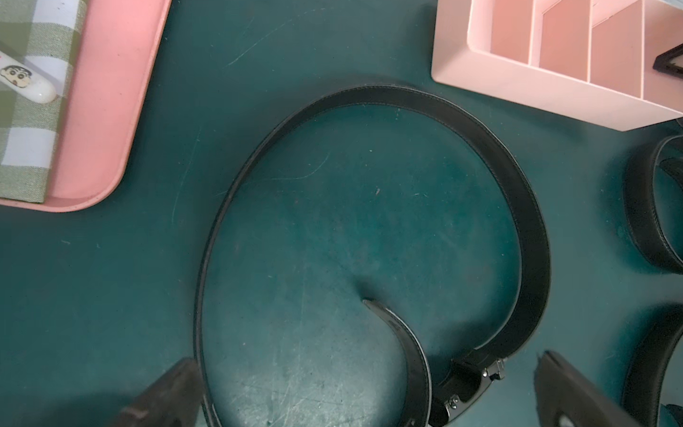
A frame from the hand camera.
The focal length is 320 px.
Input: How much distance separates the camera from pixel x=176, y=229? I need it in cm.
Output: 24.2
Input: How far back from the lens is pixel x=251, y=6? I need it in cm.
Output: 28.8
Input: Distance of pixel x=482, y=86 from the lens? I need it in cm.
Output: 33.1
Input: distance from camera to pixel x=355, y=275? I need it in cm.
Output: 27.8
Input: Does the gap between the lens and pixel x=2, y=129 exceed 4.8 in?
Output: Yes.
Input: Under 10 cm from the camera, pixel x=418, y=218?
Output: No.
